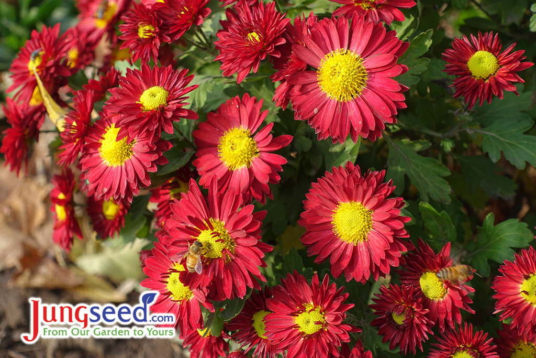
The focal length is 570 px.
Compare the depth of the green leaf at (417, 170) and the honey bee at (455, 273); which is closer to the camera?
The honey bee.
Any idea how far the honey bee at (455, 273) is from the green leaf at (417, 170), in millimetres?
64 millimeters.
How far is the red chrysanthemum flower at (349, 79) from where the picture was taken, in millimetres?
216 millimeters.
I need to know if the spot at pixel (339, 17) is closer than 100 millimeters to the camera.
Nope.
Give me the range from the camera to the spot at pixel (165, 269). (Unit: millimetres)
221 millimeters.
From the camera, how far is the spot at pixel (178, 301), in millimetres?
217 millimeters.
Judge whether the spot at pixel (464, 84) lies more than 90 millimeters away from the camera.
Yep.
